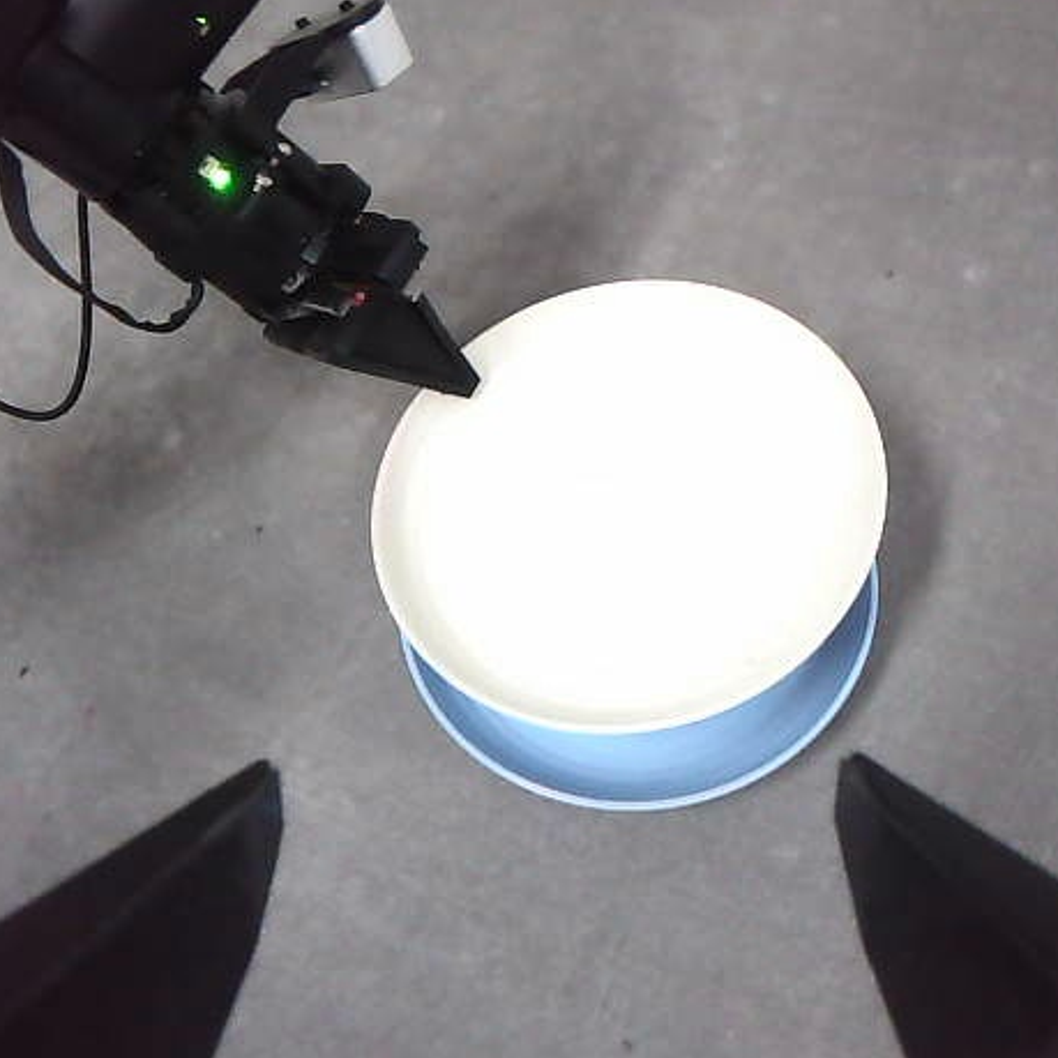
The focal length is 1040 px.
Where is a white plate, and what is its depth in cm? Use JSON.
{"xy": [632, 503], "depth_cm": 43.5}
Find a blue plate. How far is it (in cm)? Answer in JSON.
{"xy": [724, 741], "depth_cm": 40.9}
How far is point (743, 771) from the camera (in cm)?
39.6
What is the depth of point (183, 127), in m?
0.35
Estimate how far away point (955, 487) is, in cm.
46.4
